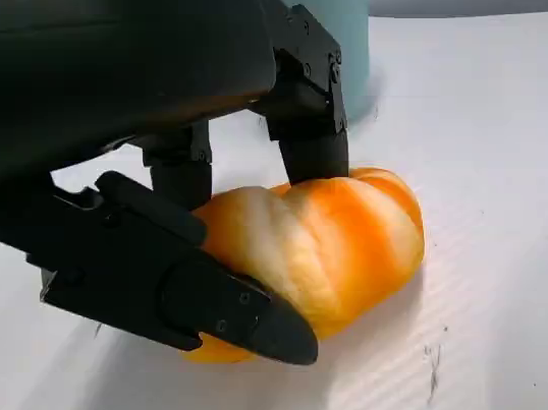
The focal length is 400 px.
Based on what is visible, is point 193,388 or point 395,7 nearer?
point 193,388

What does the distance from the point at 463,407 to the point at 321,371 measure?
0.050 m

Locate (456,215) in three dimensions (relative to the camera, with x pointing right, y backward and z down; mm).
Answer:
(87, -189, 5)

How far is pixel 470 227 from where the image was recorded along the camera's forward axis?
183 millimetres

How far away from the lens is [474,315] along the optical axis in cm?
15.3

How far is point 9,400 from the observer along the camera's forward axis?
172mm

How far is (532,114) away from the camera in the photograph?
23.0 centimetres

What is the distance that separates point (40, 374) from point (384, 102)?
0.809ft

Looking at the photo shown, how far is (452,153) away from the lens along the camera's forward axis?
220 millimetres

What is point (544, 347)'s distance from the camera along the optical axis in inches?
5.52

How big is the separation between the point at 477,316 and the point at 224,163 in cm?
16.9

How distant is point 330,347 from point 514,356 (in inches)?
2.58

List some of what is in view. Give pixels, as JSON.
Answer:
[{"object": "mug", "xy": [326, 9]}, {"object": "orange-and-white striped bread", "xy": [336, 244]}]

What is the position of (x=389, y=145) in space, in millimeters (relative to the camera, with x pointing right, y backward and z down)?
(69, -236, -35)

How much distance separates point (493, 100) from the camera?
24.7cm

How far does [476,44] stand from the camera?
11.88 inches

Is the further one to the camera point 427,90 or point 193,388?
point 427,90

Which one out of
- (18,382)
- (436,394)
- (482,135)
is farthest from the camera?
(482,135)
